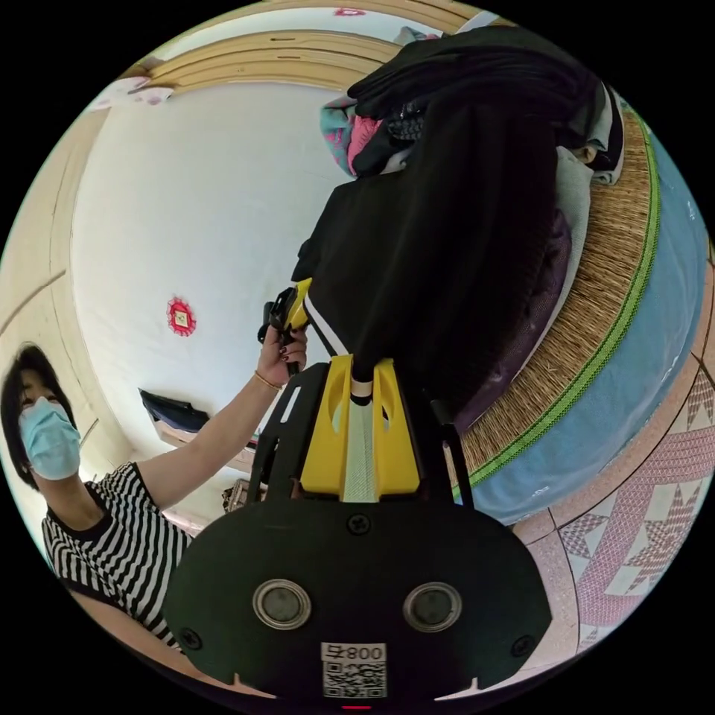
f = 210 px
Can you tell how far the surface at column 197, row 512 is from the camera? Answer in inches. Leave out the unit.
102.4
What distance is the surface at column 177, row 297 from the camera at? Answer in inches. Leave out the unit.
28.4
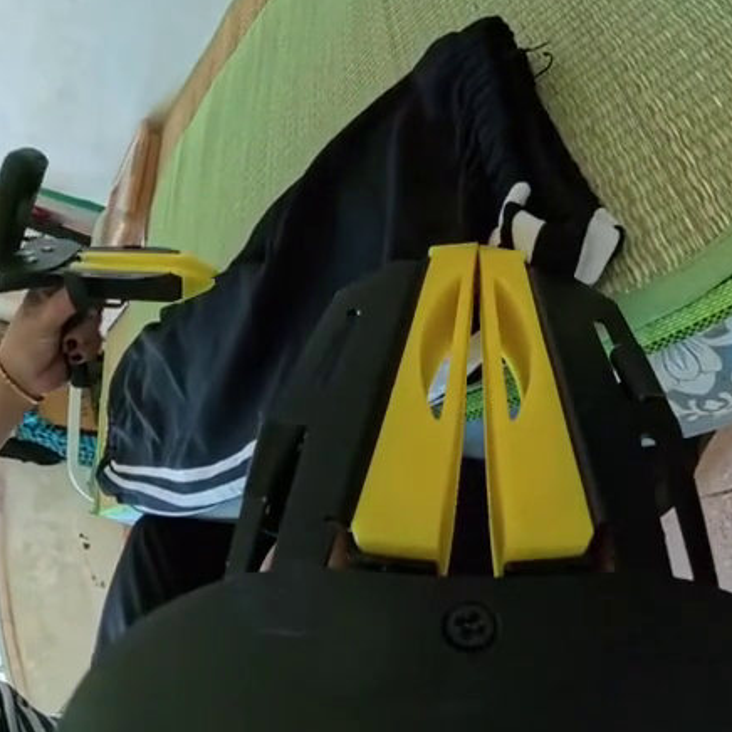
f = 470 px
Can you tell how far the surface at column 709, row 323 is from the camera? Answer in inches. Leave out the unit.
7.2
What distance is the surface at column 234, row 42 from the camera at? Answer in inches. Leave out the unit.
39.5
